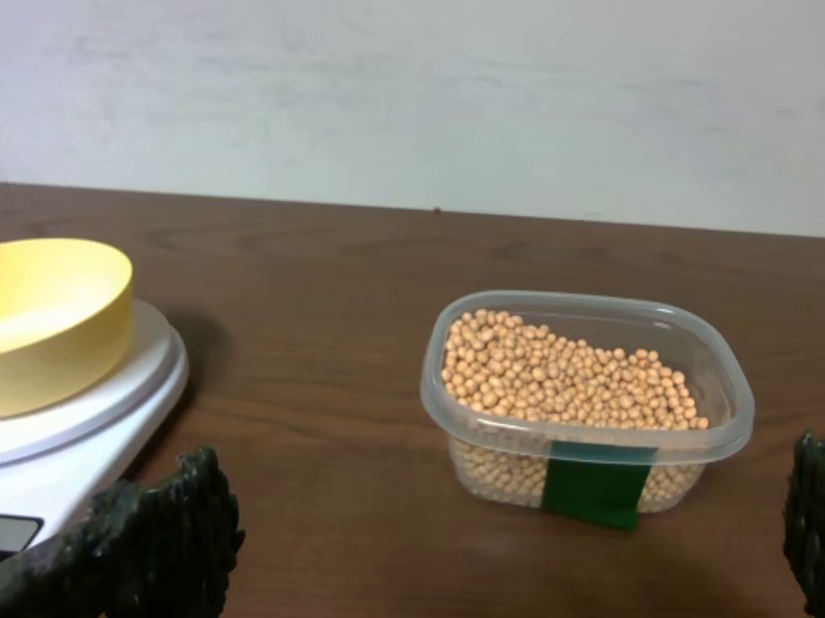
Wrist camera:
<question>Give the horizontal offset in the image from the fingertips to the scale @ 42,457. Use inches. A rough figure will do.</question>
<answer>Left: 9 in.</answer>
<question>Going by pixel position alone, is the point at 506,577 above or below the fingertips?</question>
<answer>Below.</answer>
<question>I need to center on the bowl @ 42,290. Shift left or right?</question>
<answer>Left.</answer>
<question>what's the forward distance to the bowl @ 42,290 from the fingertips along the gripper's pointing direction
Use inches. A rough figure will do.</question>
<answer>9 in.</answer>
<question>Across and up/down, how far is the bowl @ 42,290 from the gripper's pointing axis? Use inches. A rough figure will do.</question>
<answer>Left: 11 in, down: 2 in.</answer>
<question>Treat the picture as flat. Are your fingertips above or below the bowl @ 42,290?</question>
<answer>Below.</answer>
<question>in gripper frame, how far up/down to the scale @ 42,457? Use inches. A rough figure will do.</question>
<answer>Down: 4 in.</answer>
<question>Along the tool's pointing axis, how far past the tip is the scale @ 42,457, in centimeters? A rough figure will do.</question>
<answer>14 cm.</answer>
